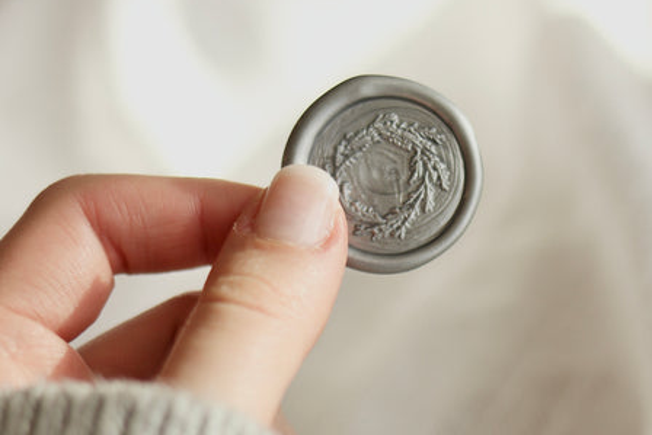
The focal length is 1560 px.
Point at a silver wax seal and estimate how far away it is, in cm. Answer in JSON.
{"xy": [393, 168], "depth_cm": 22.4}
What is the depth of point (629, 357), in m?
0.237
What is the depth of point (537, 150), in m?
0.266
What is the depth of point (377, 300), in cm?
26.2
